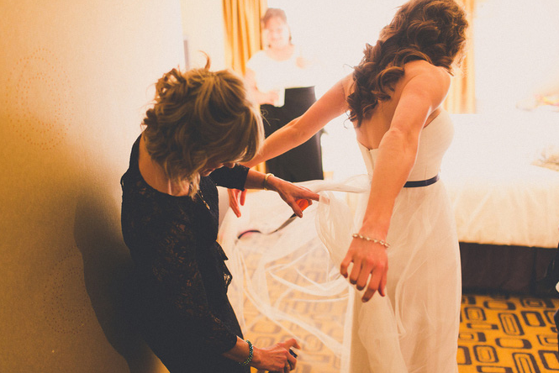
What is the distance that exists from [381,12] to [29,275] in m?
5.24

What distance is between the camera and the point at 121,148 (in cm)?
126

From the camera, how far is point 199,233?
110 centimetres

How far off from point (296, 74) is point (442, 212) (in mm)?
3130

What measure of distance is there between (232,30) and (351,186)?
4281 mm

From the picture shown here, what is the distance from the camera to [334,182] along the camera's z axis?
1511mm

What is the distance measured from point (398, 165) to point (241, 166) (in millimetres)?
610

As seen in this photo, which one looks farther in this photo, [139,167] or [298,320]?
[298,320]

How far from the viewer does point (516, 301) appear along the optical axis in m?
2.68

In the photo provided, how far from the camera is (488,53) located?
5.08 metres

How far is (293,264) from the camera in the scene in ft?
5.87

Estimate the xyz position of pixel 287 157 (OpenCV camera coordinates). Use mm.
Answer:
(81, -312, 4527)

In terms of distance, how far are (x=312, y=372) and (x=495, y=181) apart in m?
1.61

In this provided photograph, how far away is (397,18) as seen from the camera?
1272mm

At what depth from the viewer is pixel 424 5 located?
48.0 inches

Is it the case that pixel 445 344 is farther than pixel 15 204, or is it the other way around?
pixel 445 344

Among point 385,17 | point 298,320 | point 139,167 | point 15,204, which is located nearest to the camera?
point 15,204

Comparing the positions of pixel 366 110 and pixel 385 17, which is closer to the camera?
pixel 366 110

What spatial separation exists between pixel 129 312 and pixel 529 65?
5.43 metres

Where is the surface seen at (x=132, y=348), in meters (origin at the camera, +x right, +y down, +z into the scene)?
(-0.44, 0.49, 1.27)

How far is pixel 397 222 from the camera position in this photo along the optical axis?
1408mm

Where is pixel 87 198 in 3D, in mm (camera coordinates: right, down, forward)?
(-485, 31, 1069)

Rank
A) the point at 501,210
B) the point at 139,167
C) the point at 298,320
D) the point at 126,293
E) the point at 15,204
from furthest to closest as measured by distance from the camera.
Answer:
the point at 501,210
the point at 298,320
the point at 126,293
the point at 139,167
the point at 15,204
